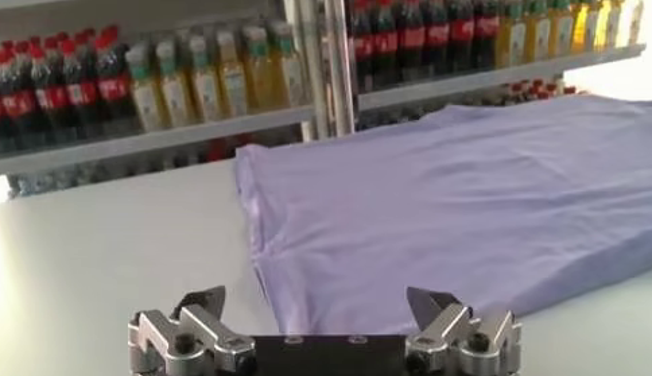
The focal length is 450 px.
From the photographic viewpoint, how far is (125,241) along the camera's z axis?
41.3 cm

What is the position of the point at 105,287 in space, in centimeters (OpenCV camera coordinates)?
(-17.9, 8.1, 34.7)

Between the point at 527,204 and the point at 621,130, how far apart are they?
23.3 cm

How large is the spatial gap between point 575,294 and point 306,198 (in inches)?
9.86

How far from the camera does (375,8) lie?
1.12m

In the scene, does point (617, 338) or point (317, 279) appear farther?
point (317, 279)

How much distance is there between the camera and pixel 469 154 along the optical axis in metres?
0.53

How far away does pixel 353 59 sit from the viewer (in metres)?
1.02

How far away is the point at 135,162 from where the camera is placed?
1282 mm

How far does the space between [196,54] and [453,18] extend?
0.66 meters

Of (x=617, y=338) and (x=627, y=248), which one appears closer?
(x=617, y=338)

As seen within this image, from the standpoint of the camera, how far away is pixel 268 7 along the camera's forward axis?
4.446ft

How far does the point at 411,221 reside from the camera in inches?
15.79

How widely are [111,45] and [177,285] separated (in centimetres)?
86.4

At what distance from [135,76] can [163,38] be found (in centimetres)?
21.8

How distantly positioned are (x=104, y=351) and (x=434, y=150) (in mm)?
415

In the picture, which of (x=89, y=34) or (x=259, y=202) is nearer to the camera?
(x=259, y=202)

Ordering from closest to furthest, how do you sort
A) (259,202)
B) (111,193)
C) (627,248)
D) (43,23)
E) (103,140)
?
(627,248) → (259,202) → (111,193) → (103,140) → (43,23)

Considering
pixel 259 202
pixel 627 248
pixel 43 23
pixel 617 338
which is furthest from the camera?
pixel 43 23

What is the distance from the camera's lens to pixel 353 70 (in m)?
1.02

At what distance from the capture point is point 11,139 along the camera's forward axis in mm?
981

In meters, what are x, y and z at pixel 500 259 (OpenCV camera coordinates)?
(0.126, 0.052, 0.334)

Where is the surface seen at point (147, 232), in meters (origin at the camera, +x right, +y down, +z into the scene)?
(-0.177, 0.044, 0.427)
